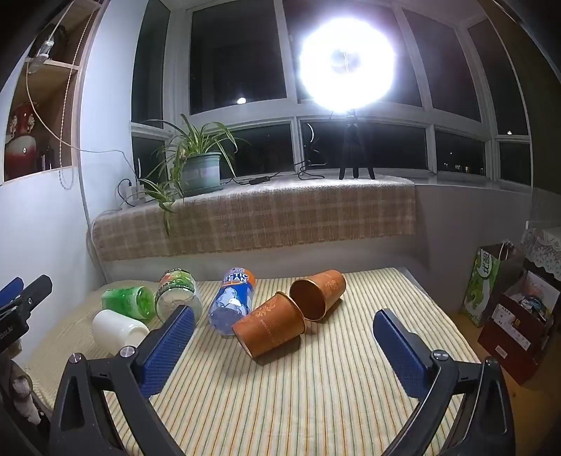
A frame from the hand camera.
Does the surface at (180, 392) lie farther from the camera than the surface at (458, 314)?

nope

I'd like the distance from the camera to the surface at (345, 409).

about 179 mm

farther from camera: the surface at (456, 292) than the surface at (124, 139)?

nope

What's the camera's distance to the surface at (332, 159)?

about 1173 mm

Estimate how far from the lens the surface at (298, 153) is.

about 1148 mm

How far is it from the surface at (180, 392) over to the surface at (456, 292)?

about 804 mm

